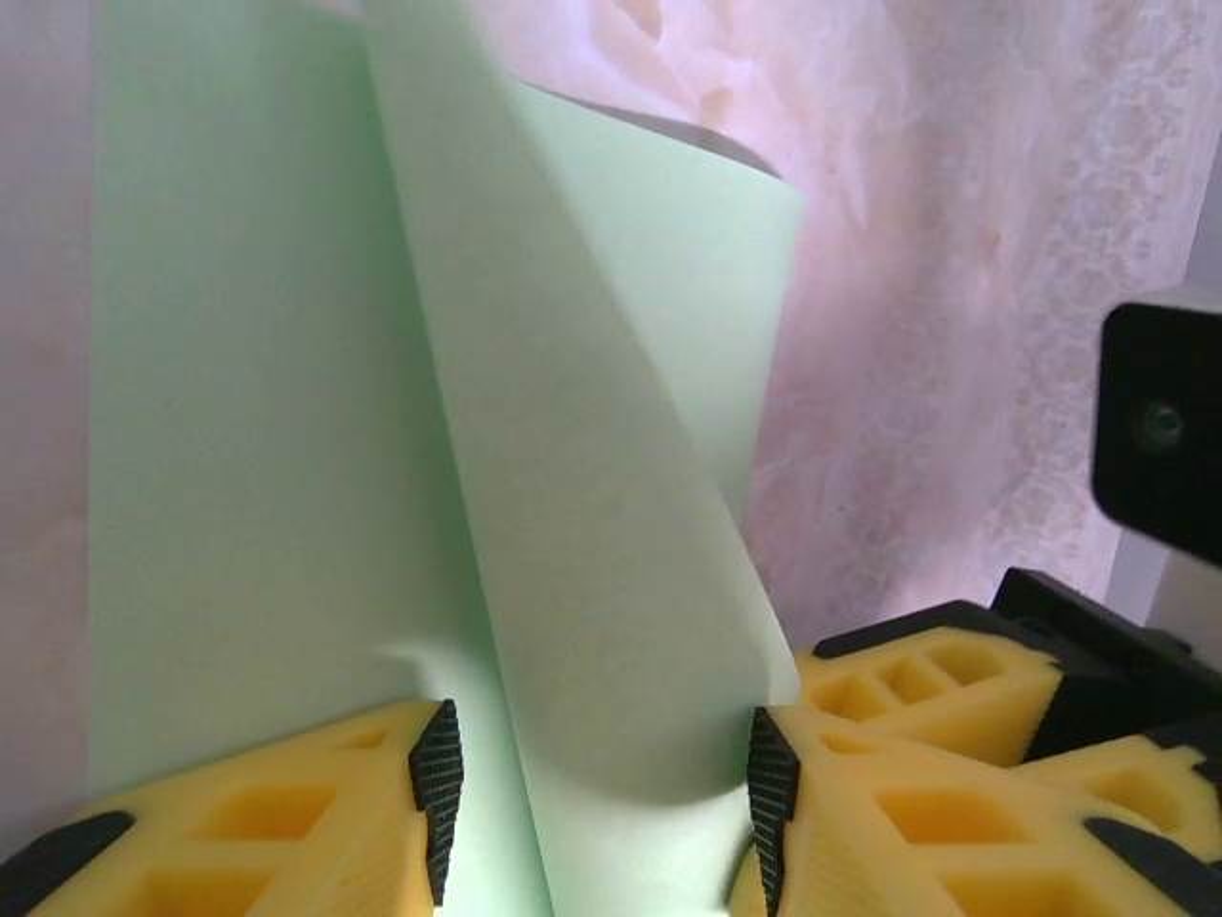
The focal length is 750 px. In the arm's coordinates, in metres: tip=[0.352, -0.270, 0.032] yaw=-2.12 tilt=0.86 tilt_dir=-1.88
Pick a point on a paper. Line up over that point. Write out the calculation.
Paper: pixel (634, 625)
Where the gripper would land: (564, 716)
Offset right in the image ≈ 0.008 m
Offset up in the image ≈ 0.012 m
Image right, in the arm's axes = (cos(yaw), sin(yaw)) = (cos(-2.12), sin(-2.12)) = (-0.522, -0.853)
Image up, in the arm's axes = (-sin(yaw), cos(yaw)) = (0.853, -0.522)
Move = offset right * image right + offset up * image up = 0.008 * (-0.522, -0.853) + 0.012 * (0.853, -0.522) = (0.006, -0.013) m
New position = tip + move = (0.352, -0.270) + (0.006, -0.013) = (0.358, -0.283) m
Length of the move = sqrt(0.006^2 + (-0.013)^2) = 0.014 m
Lined up to begin with (within 0.02 m)? 0.014 < 0.02, so yes
